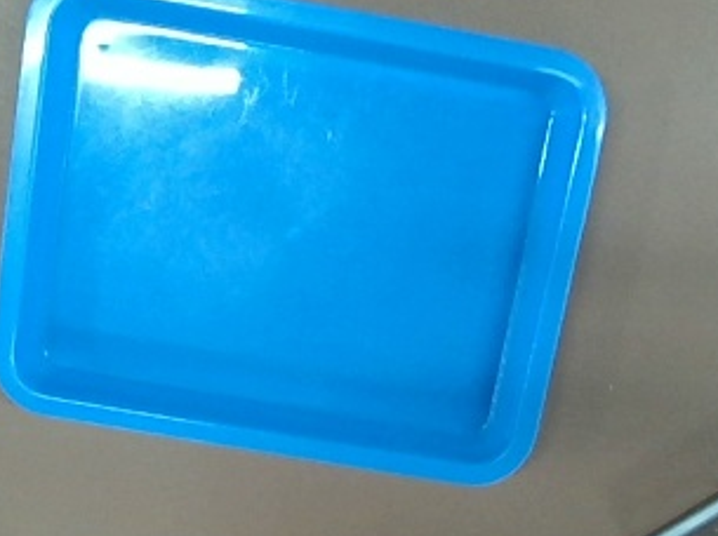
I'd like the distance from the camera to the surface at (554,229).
545mm

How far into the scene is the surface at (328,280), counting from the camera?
567mm

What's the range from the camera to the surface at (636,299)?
578mm

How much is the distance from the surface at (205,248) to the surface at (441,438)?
189mm

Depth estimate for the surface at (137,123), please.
549mm

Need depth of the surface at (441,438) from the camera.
574mm

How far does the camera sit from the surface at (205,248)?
561mm

